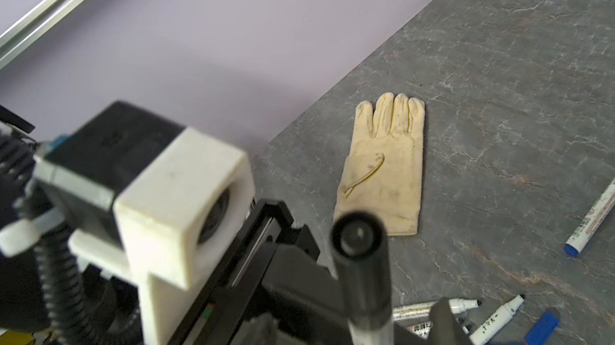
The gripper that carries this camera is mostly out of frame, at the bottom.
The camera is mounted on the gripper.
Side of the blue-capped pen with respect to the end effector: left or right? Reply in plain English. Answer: I'd say right.
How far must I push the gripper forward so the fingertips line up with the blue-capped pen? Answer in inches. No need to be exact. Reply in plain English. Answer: About 9 inches.
